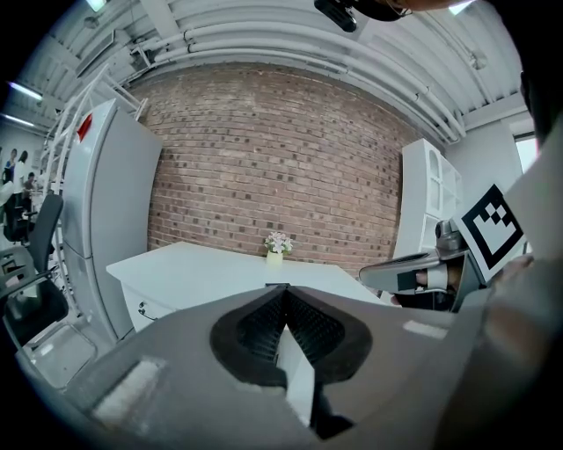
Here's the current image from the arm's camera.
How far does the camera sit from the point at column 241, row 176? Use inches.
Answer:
Approximately 34 inches.
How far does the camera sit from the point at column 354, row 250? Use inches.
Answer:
Approximately 39 inches.
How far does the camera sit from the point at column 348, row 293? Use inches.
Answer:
Approximately 21 inches.
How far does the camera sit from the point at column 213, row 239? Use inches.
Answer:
Approximately 35 inches.
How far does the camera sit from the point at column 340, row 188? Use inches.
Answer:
Approximately 37 inches.
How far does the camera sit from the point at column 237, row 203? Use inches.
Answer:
Approximately 35 inches.
